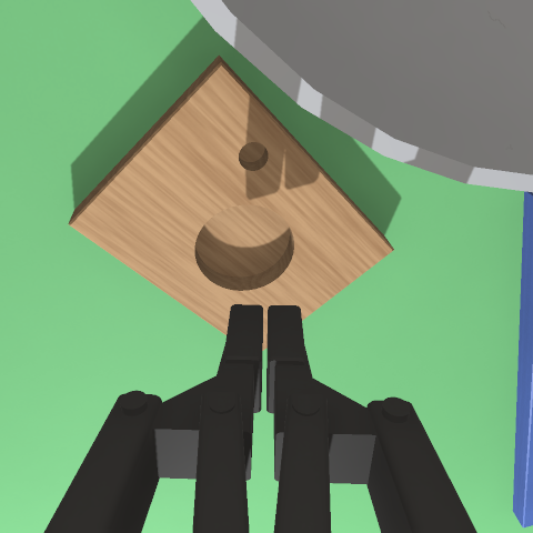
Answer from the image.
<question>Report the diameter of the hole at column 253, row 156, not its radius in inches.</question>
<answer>0.3 inches.</answer>
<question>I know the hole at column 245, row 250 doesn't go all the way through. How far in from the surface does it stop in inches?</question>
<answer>0.3 inches.</answer>
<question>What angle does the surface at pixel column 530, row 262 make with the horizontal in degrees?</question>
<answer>90°.</answer>
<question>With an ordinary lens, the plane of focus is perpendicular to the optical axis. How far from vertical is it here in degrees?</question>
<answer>56°.</answer>
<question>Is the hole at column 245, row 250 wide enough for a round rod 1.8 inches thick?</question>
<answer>Nope.</answer>
